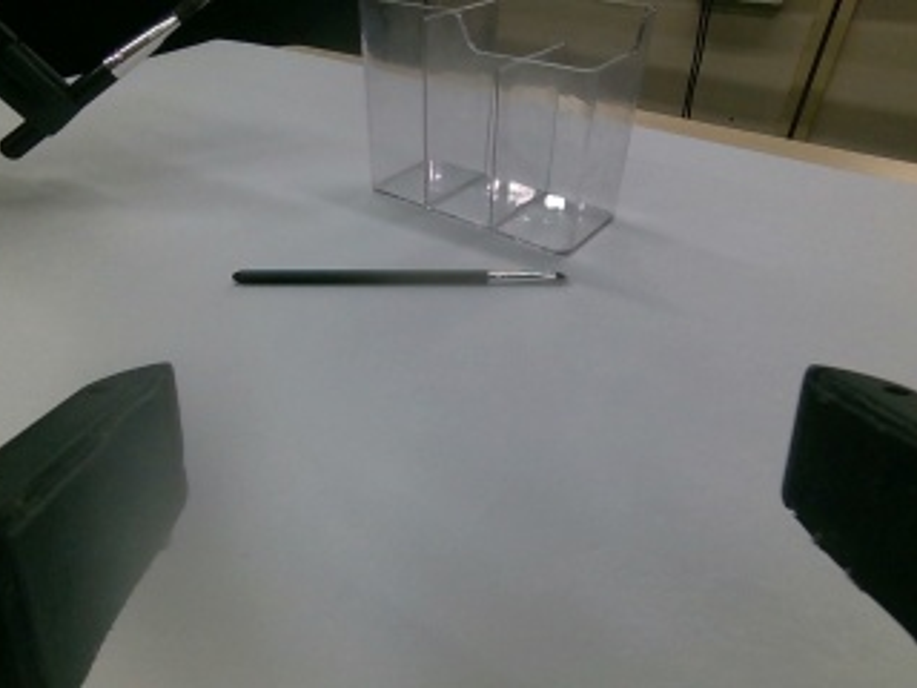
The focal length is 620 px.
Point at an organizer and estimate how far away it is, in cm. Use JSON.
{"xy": [505, 78], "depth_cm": 26.5}
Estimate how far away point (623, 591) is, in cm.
16.1
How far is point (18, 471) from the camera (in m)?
0.061
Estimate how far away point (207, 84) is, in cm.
52.3
